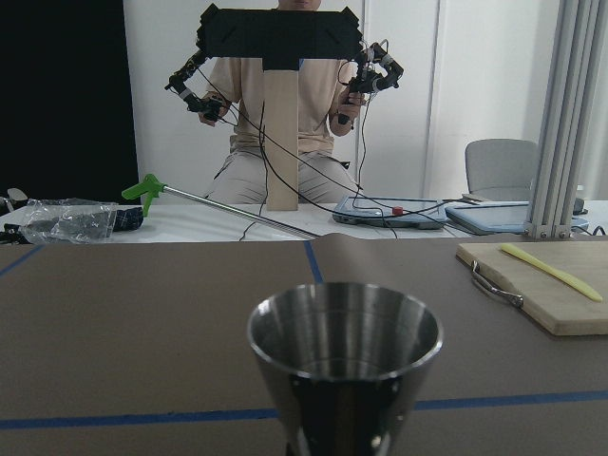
the spot at pixel 219,22 depth value (m): 1.158
distance from camera to the spot at pixel 429,412 (m): 0.321
the spot at pixel 291,94 camera depth (m): 1.227
larger camera distance the spot at pixel 22,313 or the spot at pixel 595,57: spot at pixel 595,57
true distance the spot at pixel 429,412 to the spot at pixel 219,22 (m): 1.122
farther object (the spot at pixel 239,256 | the spot at pixel 101,59): spot at pixel 101,59
